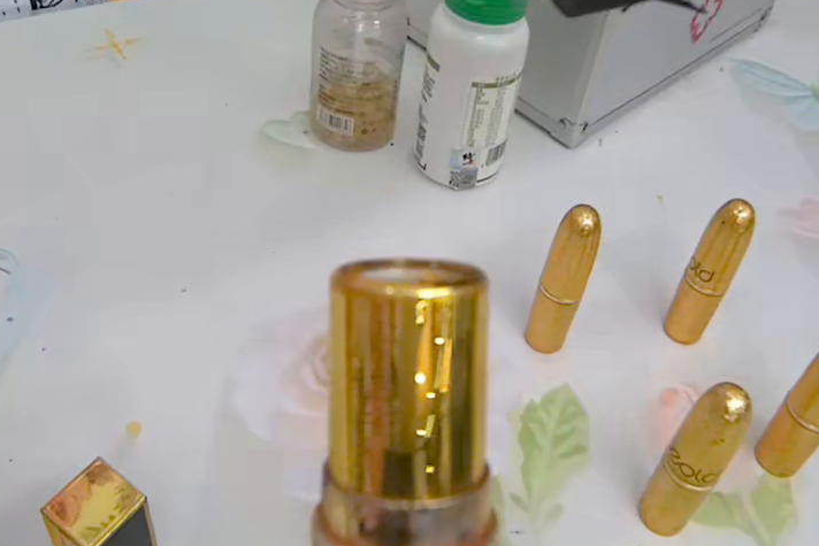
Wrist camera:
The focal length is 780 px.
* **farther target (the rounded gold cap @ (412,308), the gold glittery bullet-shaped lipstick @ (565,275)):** The gold glittery bullet-shaped lipstick.
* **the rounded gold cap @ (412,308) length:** 2.3 centimeters.
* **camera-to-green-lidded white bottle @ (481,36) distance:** 37.3 centimeters.
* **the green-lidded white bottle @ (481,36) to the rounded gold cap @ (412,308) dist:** 31.5 centimeters.
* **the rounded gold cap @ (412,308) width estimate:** 1.6 centimeters.
